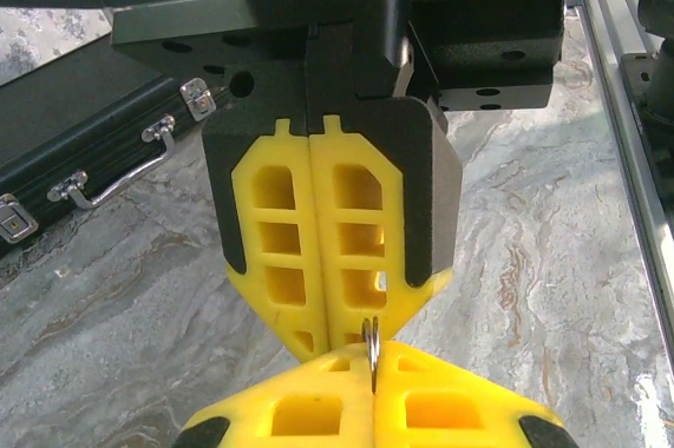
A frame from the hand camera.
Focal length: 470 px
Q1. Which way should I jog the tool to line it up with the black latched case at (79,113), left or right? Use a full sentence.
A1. Horizontally, the black latched case is offset from the gripper to the left.

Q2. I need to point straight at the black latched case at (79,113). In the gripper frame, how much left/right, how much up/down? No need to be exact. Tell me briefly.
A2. The gripper should go 27cm left and 4cm down.

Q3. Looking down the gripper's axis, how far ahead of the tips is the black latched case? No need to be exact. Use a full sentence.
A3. The approach-axis offset between the TCP and the black latched case is 34cm.

